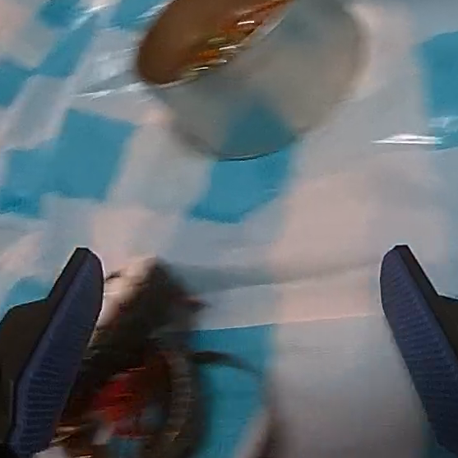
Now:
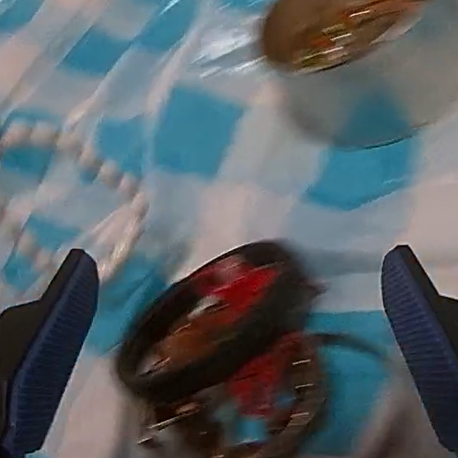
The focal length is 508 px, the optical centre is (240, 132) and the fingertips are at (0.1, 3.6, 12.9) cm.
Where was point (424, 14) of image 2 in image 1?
[289, 13]
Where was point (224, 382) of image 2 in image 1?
[101, 404]
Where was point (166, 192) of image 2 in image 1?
[61, 218]
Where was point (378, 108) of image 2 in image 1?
[258, 117]
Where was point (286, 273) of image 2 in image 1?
[160, 290]
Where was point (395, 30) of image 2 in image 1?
[260, 32]
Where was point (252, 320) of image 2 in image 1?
[115, 339]
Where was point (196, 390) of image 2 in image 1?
[79, 413]
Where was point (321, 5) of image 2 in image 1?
[207, 17]
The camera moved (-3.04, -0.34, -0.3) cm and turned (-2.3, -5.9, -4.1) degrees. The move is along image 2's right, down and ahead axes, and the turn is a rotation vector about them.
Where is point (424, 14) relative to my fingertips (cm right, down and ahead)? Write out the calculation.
In image 1: (289, 13)
Lens distortion: too large to triangulate
Depth ≈ 17.9 cm
Right of the camera ≈ 7.0 cm
Down from the camera ≈ -4.5 cm
Offset = (right, down, depth) - fingertips = (7.0, -4.5, 17.9) - (0.1, 3.6, 12.9) = (6.9, -8.1, 5.0) cm
If I closed now, would that point be between the fingertips? no
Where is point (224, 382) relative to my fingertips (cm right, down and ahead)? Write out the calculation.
In image 1: (101, 404)
Lens distortion: too large to triangulate
Depth ≈ 15.0 cm
Right of the camera ≈ -0.5 cm
Down from the camera ≈ 8.1 cm
Offset = (right, down, depth) - fingertips = (-0.5, 8.1, 15.0) - (0.1, 3.6, 12.9) = (-0.6, 4.5, 2.1) cm
If I closed now, would that point be between the fingertips? no
